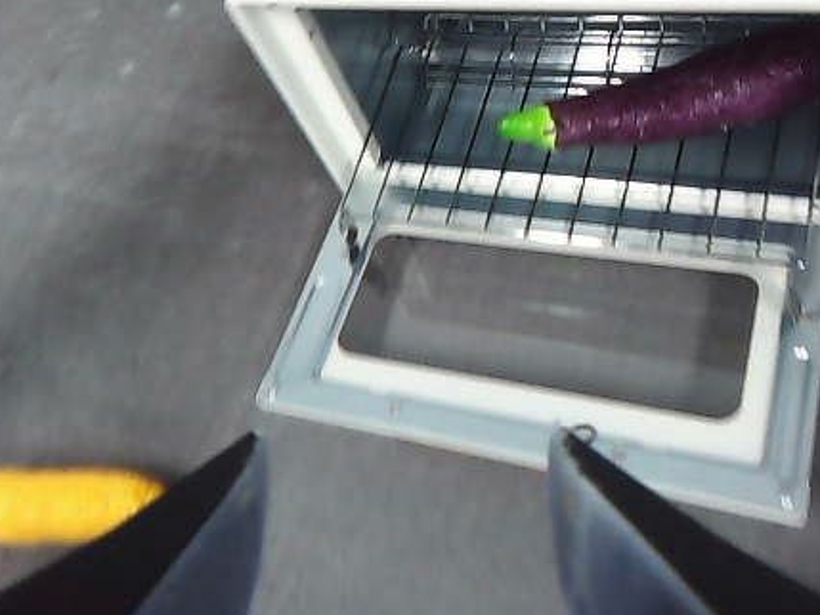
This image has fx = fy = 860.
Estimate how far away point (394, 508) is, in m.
0.487
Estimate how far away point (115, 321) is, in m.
0.603
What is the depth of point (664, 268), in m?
0.515
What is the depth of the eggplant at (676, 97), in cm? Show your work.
Actual span ~ 3.5 cm
Edges: (668, 68), (688, 136)
Span in the image = sqrt((688 - 668)**2 + (136 - 68)**2) = 71 px
Distance = focal length * actual span / span in the image = 860 * 3.5 / 71 = 42.4 cm
